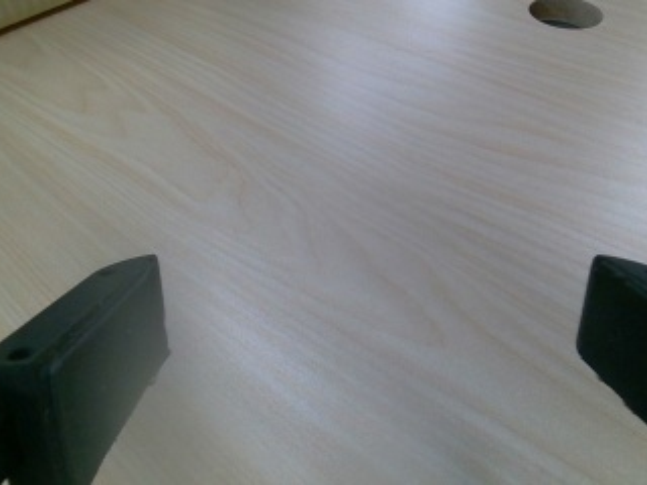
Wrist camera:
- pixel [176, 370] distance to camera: 159 mm
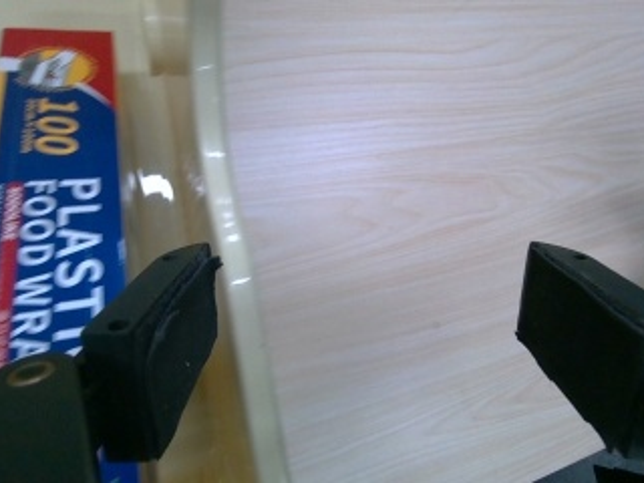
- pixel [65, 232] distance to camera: 162 mm
